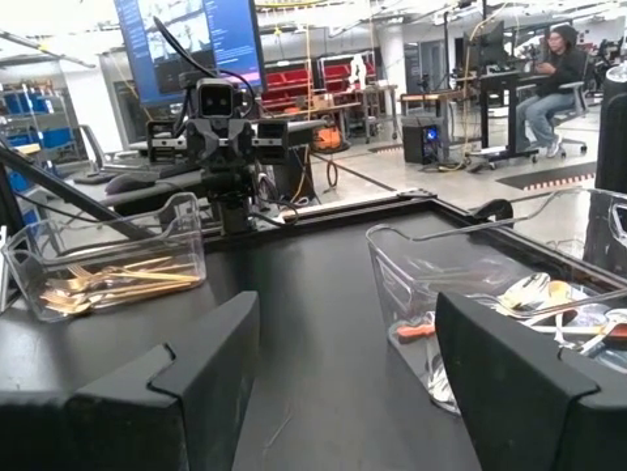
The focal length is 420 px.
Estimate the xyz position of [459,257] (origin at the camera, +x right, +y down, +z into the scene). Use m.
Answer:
(0.204, 0.030, 0.598)

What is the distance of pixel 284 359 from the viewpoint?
1.367 ft

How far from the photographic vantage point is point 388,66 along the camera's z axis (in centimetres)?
507.2

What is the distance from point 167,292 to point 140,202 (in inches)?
21.13

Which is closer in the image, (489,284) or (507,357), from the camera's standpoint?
(507,357)

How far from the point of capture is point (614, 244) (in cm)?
42.9

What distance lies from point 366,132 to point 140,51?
380.3 centimetres

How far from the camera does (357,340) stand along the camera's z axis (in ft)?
1.423

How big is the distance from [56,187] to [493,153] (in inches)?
184.36

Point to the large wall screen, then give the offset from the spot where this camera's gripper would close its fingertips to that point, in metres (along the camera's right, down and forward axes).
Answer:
(188,30), offset (-0.393, -0.648, 1.189)

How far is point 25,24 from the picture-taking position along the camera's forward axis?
400.9 centimetres

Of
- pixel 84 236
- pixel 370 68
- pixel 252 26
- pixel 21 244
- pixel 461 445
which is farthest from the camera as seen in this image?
pixel 370 68

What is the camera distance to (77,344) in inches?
19.35

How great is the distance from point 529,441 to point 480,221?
0.653m

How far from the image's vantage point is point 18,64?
4.048m

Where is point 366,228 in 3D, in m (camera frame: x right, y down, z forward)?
(0.096, -0.013, 0.774)

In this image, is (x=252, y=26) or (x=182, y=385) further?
(x=252, y=26)

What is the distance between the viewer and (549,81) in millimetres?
4344
